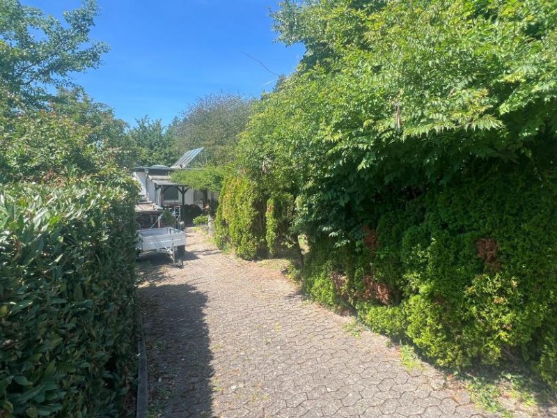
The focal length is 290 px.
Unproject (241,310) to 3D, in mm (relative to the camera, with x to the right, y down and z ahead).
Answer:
(-718, 1954, 5672)

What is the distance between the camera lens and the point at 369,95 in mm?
2928

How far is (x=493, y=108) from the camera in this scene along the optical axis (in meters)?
2.38

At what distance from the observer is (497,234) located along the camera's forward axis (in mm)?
2893

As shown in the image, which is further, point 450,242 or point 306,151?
point 306,151

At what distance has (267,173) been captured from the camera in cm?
655

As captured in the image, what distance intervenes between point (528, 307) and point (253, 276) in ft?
20.3

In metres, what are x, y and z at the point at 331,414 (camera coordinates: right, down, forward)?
(0.52, 2.02, 2.89)

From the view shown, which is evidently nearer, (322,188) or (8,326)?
(8,326)

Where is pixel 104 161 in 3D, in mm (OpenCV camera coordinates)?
(-4566, -1230, 7699)

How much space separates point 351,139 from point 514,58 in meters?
1.39

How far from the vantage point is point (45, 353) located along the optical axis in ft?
5.31

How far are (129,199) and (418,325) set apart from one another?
21.2 ft

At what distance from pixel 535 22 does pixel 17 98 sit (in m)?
11.7

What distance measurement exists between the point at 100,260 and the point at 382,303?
146 inches

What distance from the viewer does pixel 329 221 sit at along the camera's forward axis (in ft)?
15.6

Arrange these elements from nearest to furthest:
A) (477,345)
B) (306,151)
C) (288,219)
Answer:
(477,345)
(306,151)
(288,219)

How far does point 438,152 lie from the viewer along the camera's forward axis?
8.84 ft

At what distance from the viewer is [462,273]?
3.08m

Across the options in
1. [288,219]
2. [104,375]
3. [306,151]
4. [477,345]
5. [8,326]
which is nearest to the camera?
[8,326]

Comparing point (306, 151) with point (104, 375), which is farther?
point (306, 151)

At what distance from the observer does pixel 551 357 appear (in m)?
2.79

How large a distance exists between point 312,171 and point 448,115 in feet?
8.22
